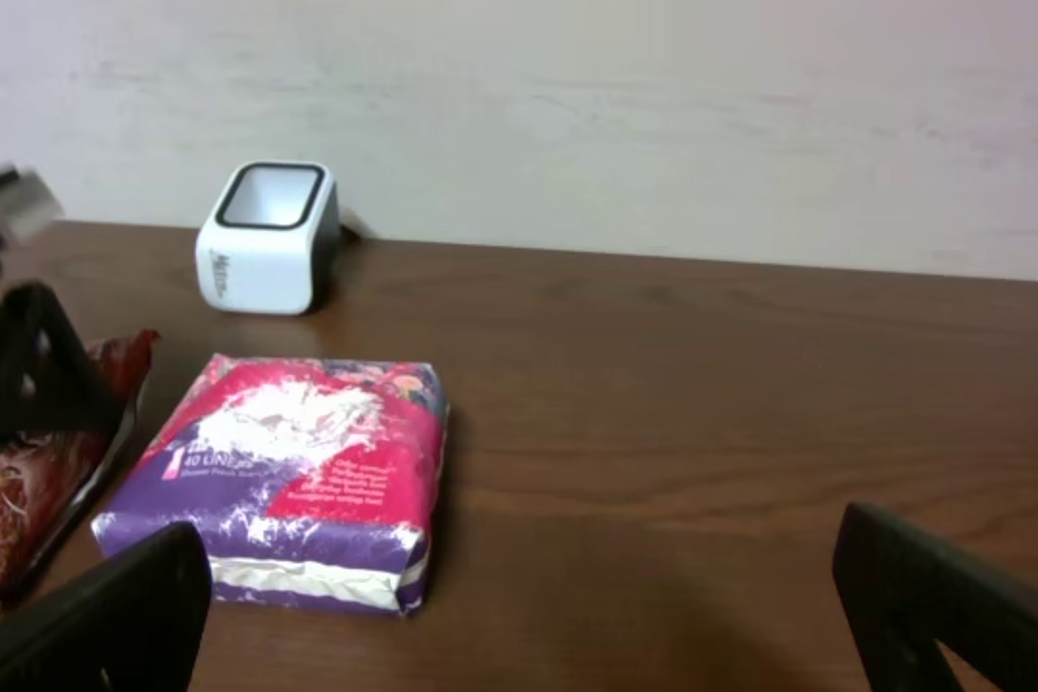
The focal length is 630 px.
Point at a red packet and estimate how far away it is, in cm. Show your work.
Position in the image: (45, 479)
Edge pixels: (2, 453), (80, 512)
Size in the image = √((80 - 2)² + (512 - 453)²) = 98 px
Physical size ≈ 4.3 cm
Depth = focal length · physical size / size in the image = 630 · 4.3 / 98 = 27.6 cm
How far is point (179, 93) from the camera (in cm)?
53.3
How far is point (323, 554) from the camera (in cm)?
24.0
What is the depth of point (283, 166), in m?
0.498
